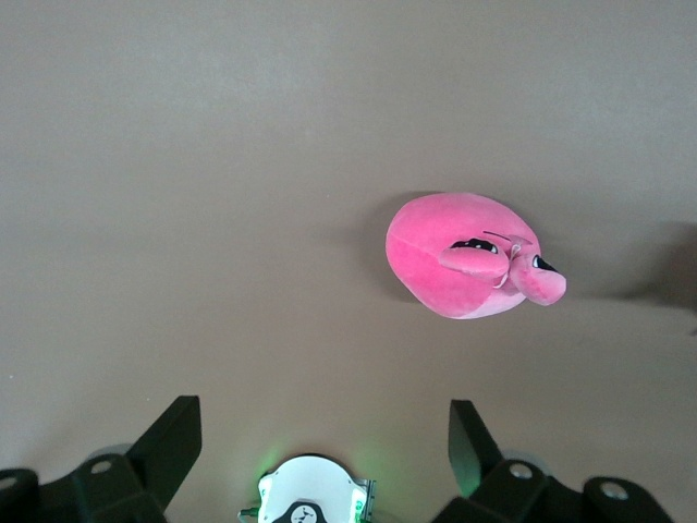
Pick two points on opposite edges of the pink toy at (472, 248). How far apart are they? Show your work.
True size ≈ 14.7 cm
Edge pixels: (462, 193), (485, 315)
Size in the image = sqrt((485 - 462)^2 + (315 - 193)^2) = 124 px
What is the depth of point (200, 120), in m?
0.545
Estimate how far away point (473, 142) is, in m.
0.524
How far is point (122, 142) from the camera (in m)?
0.563
